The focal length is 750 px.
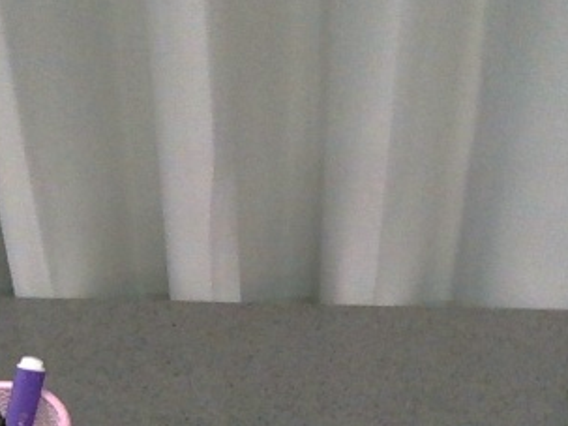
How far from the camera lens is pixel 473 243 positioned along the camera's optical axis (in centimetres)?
68.7

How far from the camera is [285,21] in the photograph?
0.60 meters

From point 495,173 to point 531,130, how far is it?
0.05m

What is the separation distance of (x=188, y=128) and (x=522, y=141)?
270mm

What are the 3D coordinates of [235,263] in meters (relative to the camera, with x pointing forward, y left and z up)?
(0.660, 0.044, -0.045)

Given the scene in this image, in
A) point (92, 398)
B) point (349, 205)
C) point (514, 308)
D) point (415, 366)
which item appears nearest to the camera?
point (92, 398)

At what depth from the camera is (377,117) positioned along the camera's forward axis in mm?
600

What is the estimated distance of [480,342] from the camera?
0.61 m

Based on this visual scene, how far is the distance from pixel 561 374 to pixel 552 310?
3.53 inches

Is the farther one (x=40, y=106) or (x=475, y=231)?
(x=475, y=231)

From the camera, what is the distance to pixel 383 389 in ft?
1.82

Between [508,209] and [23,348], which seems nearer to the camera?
[23,348]

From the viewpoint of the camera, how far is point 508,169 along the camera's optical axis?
0.64 m

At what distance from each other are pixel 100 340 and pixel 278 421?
0.583 ft

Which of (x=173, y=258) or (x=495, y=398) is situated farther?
(x=173, y=258)

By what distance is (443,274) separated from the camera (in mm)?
710

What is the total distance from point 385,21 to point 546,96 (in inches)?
5.57

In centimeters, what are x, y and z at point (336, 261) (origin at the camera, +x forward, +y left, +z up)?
(67.2, -4.6, -4.4)

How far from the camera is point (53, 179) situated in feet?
2.02

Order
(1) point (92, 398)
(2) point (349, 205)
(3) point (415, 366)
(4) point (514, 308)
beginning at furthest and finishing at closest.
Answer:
(4) point (514, 308) → (2) point (349, 205) → (3) point (415, 366) → (1) point (92, 398)

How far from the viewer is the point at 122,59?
62.4 cm

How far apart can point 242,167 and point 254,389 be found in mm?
185

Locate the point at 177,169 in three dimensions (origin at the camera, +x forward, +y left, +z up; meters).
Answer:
(0.617, 0.088, 0.035)
